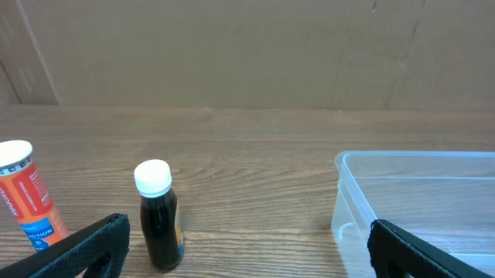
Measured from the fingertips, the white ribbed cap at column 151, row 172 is 14.4 cm away.
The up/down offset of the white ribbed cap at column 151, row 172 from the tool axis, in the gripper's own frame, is 4.7 cm down.
